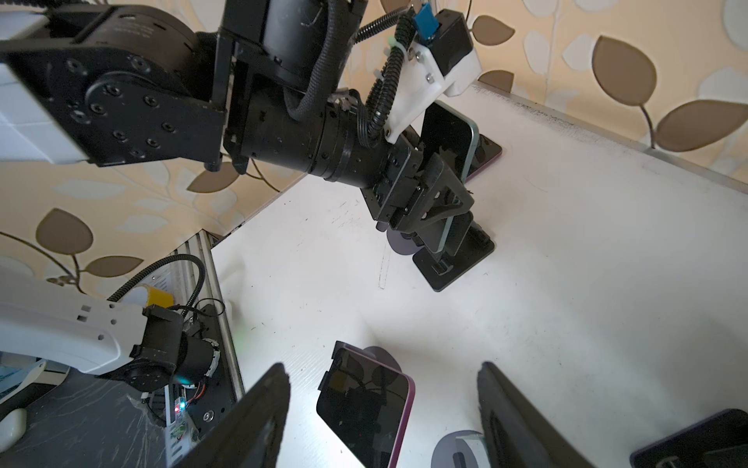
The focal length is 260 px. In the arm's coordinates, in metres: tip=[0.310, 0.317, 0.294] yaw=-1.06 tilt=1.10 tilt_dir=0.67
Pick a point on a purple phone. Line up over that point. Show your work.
Purple phone: at (364, 409)
Going straight down, the gripper lands at: (448, 413)
Error right in the image ≈ -0.068 m
Error up in the image ≈ -0.001 m
Image right, in the arm's axes = (cos(yaw), sin(yaw)) = (cos(-1.06), sin(-1.06)) = (0.489, -0.872)
Image up, in the arm's axes = (-sin(yaw), cos(yaw)) = (0.872, 0.489)
Move = error right · image right + error up · image up = -0.068 · (0.489, -0.872) + (-0.001) · (0.872, 0.489) = (-0.034, 0.059) m
Goal = tip + move = (0.310, 0.317) + (-0.034, 0.059) = (0.276, 0.376) m
Length of the move = √((-0.034)² + 0.059²) = 0.068 m
Lined up before moving (within 0.02 m)? 0.068 ≥ 0.02, so no
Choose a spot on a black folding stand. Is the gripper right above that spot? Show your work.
Black folding stand: at (457, 263)
Going straight down, the gripper lands at: (448, 413)
Error right in the image ≈ 0.039 m
Error up in the image ≈ 0.179 m
Image right, in the arm's axes = (cos(yaw), sin(yaw)) = (cos(-1.06), sin(-1.06)) = (0.489, -0.872)
Image up, in the arm's axes = (-sin(yaw), cos(yaw)) = (0.872, 0.489)
Move = error right · image right + error up · image up = 0.039 · (0.489, -0.872) + 0.179 · (0.872, 0.489) = (0.175, 0.054) m
Goal = tip + move = (0.310, 0.317) + (0.175, 0.054) = (0.485, 0.371) m
Length of the move = √(0.175² + 0.054²) = 0.183 m
Lined up (within 0.02 m)? 0.183 ≥ 0.02, so no
